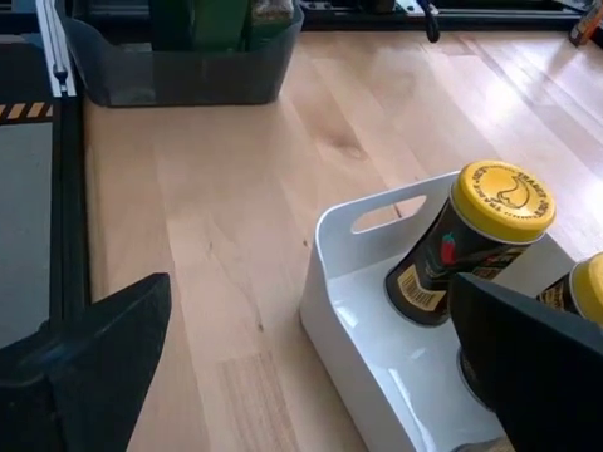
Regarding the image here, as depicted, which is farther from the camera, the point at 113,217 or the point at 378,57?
the point at 378,57

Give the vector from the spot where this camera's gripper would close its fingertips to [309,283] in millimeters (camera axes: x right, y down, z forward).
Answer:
(1, 14, 122)

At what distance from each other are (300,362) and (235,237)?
0.327ft

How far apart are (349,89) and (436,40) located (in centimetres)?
18.8

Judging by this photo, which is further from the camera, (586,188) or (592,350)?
(586,188)

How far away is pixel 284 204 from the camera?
0.325 metres

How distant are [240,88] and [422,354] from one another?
0.877 feet

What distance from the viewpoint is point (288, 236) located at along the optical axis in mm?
305

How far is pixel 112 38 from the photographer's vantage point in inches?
15.87

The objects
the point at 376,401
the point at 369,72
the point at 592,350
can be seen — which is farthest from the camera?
the point at 369,72

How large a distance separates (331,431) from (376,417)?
4.1 centimetres

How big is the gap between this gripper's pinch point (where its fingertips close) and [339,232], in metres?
0.134

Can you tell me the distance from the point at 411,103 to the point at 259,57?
183 mm

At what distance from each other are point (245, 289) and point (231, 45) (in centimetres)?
21.7

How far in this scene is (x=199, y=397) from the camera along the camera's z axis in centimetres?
22.5

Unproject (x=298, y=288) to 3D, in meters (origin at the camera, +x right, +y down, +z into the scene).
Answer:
(-0.003, 0.043, 0.281)

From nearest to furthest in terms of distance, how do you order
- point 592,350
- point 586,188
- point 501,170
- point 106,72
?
1. point 592,350
2. point 501,170
3. point 106,72
4. point 586,188

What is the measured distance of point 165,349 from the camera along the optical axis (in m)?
0.237

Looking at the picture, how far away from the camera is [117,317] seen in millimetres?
77

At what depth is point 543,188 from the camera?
0.700 feet

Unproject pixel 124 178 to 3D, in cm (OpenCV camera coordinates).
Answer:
(-13.8, -3.7, 30.8)

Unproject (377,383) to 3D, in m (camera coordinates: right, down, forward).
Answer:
(0.034, 0.071, 0.187)

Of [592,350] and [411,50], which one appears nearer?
[592,350]

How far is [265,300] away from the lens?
269 mm

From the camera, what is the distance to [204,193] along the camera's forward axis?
0.315 meters

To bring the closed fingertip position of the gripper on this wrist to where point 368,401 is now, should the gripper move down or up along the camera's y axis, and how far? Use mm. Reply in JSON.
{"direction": "down", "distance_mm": 67}

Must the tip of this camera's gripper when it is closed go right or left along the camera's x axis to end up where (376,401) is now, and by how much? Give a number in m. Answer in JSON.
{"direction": "right", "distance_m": 0.032}
